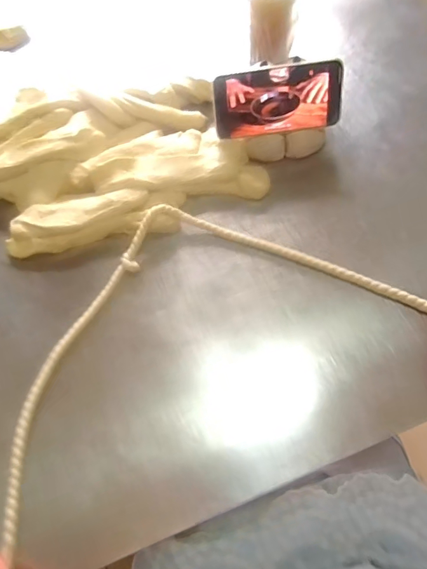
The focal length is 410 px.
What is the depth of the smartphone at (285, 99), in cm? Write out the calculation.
Opposite edges: (214, 106), (342, 88)
Real span across the view ≈ 15.7 cm
Span in pixels = √((342 - 214)² + (106 - 88)²) = 129 px
Depth = focal length × real span / span in pixels = 410 × 15.7 / 129 = 49.9 cm
